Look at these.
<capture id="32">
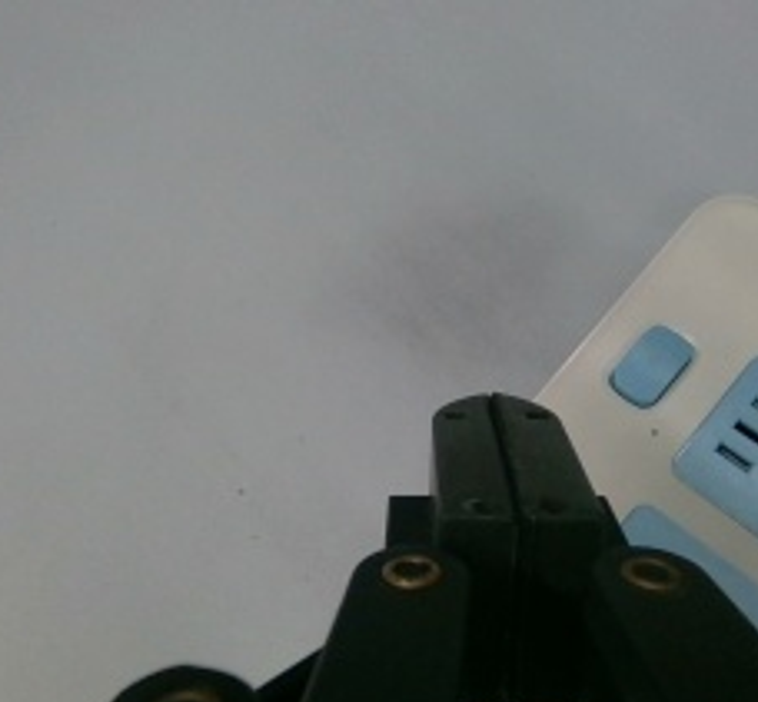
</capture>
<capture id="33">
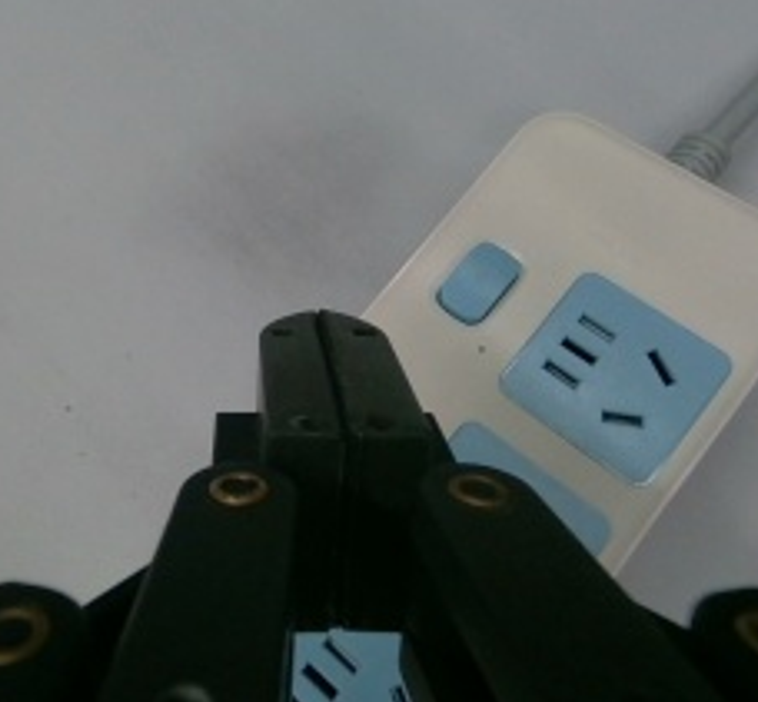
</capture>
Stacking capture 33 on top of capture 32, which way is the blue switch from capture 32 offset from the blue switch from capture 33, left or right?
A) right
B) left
A)

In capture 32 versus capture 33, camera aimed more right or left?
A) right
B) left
B)

